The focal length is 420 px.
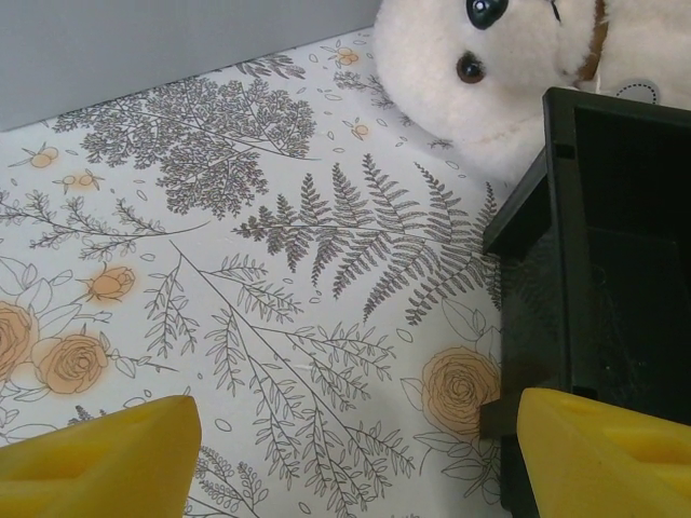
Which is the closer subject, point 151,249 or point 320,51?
point 151,249

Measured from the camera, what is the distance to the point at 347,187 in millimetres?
237

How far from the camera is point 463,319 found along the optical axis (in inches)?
8.12

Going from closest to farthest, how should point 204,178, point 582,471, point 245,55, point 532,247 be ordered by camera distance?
point 582,471
point 532,247
point 204,178
point 245,55

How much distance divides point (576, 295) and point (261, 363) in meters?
0.131

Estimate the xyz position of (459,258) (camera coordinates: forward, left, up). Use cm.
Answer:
(22.1, -5.8, 0.1)

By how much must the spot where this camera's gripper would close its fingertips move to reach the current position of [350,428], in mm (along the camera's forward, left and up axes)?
(87, 1, -39)

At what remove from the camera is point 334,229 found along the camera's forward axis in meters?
0.225

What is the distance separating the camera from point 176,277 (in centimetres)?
20.6

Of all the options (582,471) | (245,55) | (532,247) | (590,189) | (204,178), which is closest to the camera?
(582,471)

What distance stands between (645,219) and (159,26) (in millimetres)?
278

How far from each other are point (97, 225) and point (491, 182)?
217 millimetres

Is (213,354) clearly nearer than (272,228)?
Yes

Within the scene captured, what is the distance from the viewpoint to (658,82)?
0.626 feet

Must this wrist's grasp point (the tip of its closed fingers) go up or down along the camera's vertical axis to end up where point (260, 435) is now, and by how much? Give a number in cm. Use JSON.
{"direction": "down", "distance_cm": 4.0}

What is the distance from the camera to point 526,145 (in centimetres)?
21.4

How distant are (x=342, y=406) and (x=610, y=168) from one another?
0.162 metres

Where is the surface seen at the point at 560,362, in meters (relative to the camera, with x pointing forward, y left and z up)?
(0.124, -0.063, -0.030)

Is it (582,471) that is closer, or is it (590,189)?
(582,471)

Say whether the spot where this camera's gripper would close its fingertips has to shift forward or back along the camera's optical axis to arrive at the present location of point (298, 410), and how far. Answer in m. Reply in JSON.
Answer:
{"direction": "forward", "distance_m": 0.089}

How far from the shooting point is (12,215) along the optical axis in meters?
0.216

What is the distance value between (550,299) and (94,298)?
0.201 metres

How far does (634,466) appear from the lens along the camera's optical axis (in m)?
0.060

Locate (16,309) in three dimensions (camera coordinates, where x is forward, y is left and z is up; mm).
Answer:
(194, 155, -23)

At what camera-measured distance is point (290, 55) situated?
282mm

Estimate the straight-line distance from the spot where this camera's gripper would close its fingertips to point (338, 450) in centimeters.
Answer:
9.5

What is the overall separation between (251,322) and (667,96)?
0.724 ft
